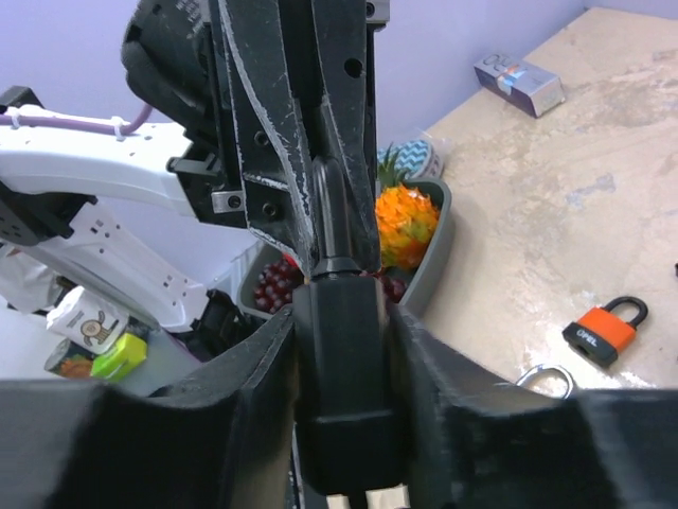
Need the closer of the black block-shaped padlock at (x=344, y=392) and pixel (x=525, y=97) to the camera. Between the black block-shaped padlock at (x=344, y=392) and pixel (x=525, y=97), the one closer to the camera is the black block-shaped padlock at (x=344, y=392).
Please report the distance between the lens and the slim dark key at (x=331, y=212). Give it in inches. Relative to the camera, the slim dark key at (x=331, y=212) sits at a depth of 4.6 in.
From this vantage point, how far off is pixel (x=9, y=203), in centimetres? Looking through the camera, pixel (x=9, y=203) is about 37.5 cm away.
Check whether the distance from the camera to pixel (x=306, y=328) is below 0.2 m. Yes.
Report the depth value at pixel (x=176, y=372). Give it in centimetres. From the viewpoint of this photo, pixel (x=176, y=372) is 76.7 cm away.
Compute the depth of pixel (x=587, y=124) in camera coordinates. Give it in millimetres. The distance from the camera to pixel (x=587, y=124) is 556 mm.
